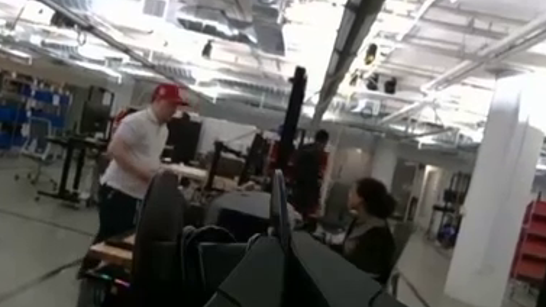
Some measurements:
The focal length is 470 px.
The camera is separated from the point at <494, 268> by 503 cm.
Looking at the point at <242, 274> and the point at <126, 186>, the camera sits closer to the point at <242, 274>.
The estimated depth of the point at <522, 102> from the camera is 506 cm.
